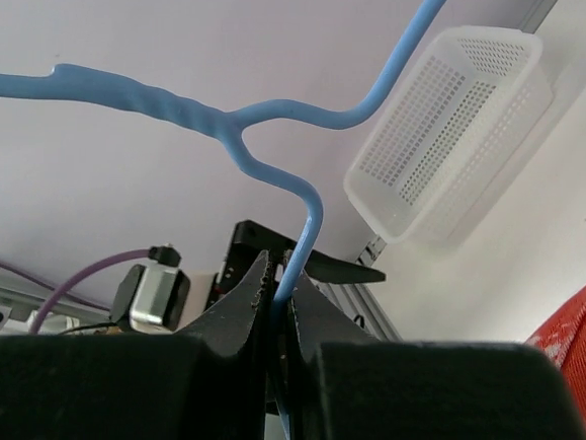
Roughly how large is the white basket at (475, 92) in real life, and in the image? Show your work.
Physical size ≈ 34.7 cm
Opposite edges: (374, 229), (521, 32)
Size in the image = √((521 − 374)² + (229 − 32)²) = 246 px
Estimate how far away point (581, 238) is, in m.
0.473
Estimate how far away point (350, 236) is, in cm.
88.8
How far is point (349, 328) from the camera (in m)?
0.078
